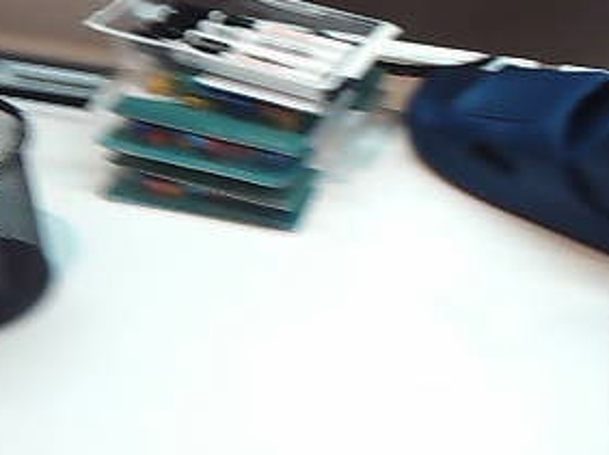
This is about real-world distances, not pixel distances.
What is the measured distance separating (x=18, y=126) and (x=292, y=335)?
179 mm

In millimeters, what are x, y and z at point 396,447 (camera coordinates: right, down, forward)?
(45, 109, 480)

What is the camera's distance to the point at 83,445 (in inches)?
19.15

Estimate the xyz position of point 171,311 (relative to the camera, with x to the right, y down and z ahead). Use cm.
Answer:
(-7.3, 4.7, 56.0)

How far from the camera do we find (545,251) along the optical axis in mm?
602

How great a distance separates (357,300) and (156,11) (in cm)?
25.0

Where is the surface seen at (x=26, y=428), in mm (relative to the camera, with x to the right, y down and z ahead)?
(-133, 98, 496)

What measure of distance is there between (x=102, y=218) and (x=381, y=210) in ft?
0.57

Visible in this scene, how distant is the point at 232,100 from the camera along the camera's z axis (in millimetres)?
638

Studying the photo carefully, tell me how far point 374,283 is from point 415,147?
0.487 feet

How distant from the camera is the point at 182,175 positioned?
64.0 cm

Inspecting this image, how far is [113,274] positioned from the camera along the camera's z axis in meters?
0.58

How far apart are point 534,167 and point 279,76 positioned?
169mm

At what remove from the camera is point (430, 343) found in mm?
536

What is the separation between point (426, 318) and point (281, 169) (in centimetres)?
13.8

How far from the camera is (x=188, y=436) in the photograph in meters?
0.49

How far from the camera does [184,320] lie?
0.56 meters

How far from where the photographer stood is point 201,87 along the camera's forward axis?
0.64m
